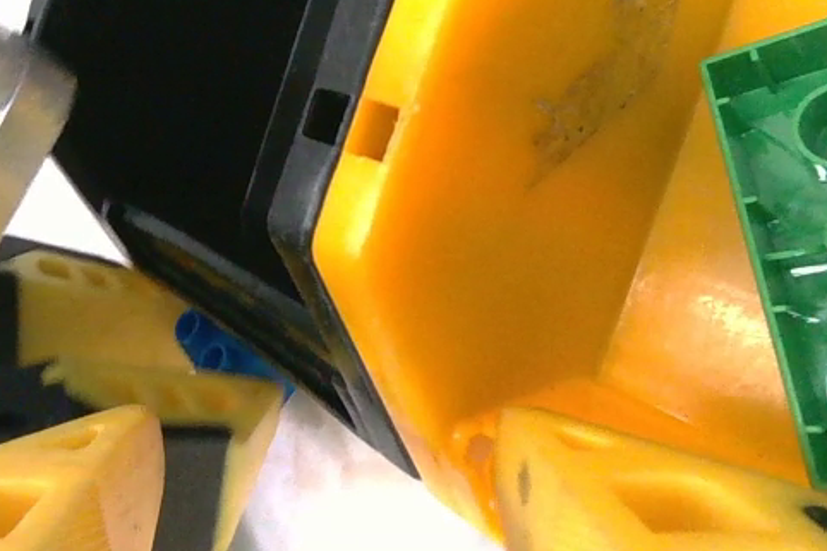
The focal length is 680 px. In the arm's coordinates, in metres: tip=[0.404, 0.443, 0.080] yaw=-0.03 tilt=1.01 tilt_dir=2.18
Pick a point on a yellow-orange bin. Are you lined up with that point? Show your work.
Yellow-orange bin: pixel (503, 108)
Going straight down, the gripper lands at: (409, 433)
Gap right in the image ≈ 0.027 m
Gap up in the image ≈ 0.044 m
Image right, in the arm's axes = (cos(yaw), sin(yaw)) = (cos(-0.03), sin(-0.03)) = (1.000, -0.030)
Image up, in the arm's axes = (-sin(yaw), cos(yaw)) = (0.030, 1.000)
Move = gap right · image right + gap up · image up = 0.027 · (1.000, -0.030) + 0.044 · (0.030, 1.000) = (0.028, 0.043) m
New position = tip + move = (0.404, 0.443) + (0.028, 0.043) = (0.432, 0.486) m
Length of the move = √(0.028² + 0.043²) = 0.051 m
Lined up (within 0.02 m)? 0.051 ≥ 0.02, so no
